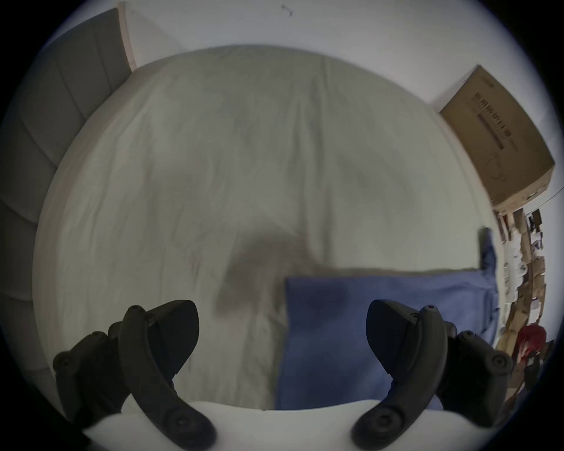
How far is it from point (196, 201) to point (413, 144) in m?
0.371

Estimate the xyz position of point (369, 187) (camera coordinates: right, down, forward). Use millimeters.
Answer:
(97, -43, 166)

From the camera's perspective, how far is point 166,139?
14.4 cm

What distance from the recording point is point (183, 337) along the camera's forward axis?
61mm

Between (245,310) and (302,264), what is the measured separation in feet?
0.183

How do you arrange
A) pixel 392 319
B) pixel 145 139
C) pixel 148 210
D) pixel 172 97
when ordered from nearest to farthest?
1. pixel 392 319
2. pixel 148 210
3. pixel 145 139
4. pixel 172 97

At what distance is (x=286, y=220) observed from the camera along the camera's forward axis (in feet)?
0.449

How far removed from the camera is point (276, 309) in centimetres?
11.3

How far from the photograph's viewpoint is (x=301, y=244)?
13.2 centimetres

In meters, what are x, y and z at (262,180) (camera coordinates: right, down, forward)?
(-0.018, -0.041, 0.145)

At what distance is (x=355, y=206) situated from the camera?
154 mm

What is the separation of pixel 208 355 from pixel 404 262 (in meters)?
0.202

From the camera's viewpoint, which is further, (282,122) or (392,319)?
(282,122)

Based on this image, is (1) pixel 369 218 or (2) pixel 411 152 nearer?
(1) pixel 369 218

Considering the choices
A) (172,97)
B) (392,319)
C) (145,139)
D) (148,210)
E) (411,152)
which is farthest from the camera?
(411,152)

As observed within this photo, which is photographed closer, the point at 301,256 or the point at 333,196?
the point at 301,256

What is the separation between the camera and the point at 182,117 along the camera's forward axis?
158 mm

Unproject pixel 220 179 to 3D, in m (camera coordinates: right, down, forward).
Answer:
(-0.055, -0.042, 0.139)

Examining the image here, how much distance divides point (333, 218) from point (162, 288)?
15.6 centimetres

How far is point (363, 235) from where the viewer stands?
14.5cm

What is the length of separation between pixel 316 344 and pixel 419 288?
0.131 m

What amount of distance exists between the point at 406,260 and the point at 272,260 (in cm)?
14.3

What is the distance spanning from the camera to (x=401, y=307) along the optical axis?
2.47 inches
